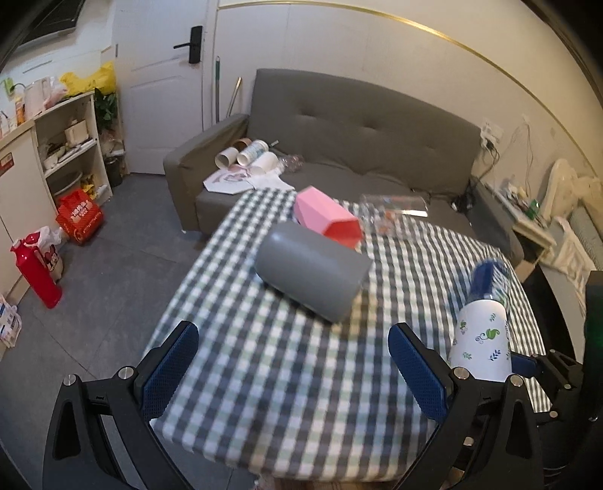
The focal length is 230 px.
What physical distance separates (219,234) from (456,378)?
301 millimetres

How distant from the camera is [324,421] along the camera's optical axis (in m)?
0.157

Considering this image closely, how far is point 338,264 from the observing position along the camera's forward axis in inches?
7.63

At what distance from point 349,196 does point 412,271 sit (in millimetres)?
611

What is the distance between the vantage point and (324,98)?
0.878 metres

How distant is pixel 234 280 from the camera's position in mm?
253

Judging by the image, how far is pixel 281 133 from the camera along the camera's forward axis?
1.005 m

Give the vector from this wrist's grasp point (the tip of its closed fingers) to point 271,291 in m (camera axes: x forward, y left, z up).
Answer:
(0.117, 0.023, -0.001)

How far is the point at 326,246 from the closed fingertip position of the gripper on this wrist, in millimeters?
93

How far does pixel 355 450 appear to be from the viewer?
13.7cm

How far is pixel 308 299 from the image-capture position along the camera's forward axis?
205 millimetres

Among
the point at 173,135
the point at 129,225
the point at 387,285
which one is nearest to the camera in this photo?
the point at 387,285

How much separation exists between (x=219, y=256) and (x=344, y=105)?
980 millimetres

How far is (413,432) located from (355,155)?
108.0 centimetres

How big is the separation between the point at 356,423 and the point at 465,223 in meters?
1.061

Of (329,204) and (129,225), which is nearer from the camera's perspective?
(329,204)

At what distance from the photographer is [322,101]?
2.918ft

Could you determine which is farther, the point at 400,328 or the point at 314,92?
the point at 314,92

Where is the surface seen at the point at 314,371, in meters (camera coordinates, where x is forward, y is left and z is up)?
(0.189, -0.019, -0.101)

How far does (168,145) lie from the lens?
4.252ft

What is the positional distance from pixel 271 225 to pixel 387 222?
16.7 cm

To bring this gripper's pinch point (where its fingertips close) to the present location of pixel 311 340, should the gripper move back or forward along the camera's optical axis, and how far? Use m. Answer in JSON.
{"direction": "forward", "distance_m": 0.081}

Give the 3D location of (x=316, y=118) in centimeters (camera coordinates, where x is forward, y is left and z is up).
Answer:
(94.1, -11.0, 65.3)

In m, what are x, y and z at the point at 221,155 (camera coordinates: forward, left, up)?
(0.883, 0.303, 0.437)

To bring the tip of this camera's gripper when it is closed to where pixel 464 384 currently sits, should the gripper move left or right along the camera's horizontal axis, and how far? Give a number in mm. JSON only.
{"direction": "right", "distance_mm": 62}

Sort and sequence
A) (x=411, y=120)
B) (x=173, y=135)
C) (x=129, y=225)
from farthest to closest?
(x=173, y=135) → (x=129, y=225) → (x=411, y=120)

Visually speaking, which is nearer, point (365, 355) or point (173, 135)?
point (365, 355)
